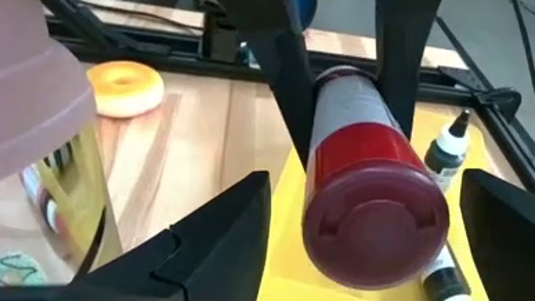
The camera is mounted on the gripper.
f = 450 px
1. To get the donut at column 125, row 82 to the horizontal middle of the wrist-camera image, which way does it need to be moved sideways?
Right
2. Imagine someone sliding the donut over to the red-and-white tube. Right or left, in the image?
Right
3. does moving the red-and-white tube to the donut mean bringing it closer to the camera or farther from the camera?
Farther
